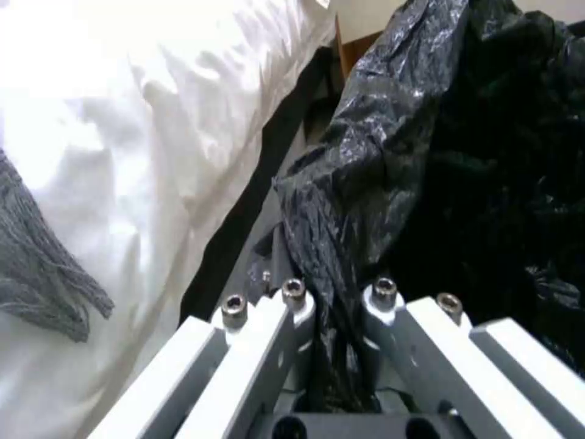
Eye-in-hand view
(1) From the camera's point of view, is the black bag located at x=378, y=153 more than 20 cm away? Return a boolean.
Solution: False
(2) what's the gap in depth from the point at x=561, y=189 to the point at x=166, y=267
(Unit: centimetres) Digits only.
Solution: 14.9
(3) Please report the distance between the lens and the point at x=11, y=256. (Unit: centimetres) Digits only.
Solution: 20.3
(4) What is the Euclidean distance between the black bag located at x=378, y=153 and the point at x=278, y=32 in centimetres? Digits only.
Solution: 61.6
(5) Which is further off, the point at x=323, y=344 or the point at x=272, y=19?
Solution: point at x=272, y=19
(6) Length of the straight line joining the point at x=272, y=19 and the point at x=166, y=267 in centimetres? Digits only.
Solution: 49.6
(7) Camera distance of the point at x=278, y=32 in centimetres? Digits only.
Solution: 65.5
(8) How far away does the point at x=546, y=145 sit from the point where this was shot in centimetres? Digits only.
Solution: 16.4
